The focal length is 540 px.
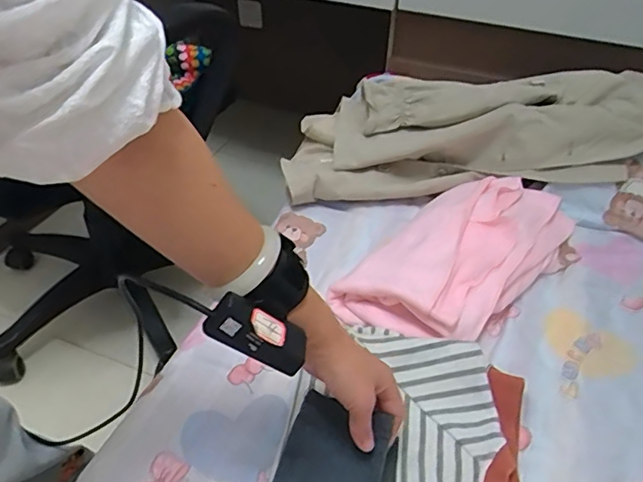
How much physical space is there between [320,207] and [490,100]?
0.350 meters

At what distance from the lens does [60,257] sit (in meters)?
1.253

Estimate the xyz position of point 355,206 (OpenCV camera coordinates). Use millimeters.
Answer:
(51, -51, 805)

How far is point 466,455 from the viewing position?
0.515 meters

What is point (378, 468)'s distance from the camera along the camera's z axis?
473 millimetres

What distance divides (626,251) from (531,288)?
0.685 ft

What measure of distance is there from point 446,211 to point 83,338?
2.713ft

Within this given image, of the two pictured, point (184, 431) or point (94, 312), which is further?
point (94, 312)

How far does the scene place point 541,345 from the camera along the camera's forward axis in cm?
64.6

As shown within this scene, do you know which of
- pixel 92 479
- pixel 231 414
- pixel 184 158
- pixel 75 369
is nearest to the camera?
pixel 184 158

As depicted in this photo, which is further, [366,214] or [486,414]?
[366,214]

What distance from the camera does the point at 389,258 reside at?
689 mm

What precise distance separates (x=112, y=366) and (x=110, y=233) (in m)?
0.279

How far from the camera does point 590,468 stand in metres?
0.531

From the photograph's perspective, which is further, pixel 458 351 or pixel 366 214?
pixel 366 214

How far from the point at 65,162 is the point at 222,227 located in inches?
4.31

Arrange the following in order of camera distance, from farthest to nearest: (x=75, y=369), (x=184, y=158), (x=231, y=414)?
(x=75, y=369) → (x=231, y=414) → (x=184, y=158)

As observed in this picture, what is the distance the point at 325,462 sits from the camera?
1.559 feet

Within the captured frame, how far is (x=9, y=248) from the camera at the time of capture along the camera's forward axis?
1.275 meters

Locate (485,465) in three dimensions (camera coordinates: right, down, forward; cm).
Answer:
(15.3, 20.9, 50.4)

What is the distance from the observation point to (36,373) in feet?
3.635

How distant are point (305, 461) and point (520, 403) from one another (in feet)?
0.783

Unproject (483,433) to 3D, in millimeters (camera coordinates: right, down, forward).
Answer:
(158, 188, 528)
